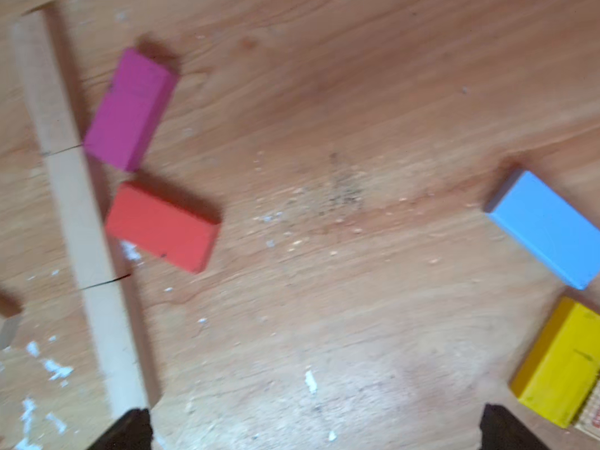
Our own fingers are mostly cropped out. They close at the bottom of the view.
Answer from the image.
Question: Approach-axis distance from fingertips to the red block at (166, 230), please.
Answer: 12.7 centimeters

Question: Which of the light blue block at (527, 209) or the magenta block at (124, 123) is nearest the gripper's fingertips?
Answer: the light blue block

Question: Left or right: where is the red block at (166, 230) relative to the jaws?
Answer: left

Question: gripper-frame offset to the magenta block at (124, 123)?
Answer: left 11.3 centimeters, up 3.5 centimeters, forward 15.2 centimeters

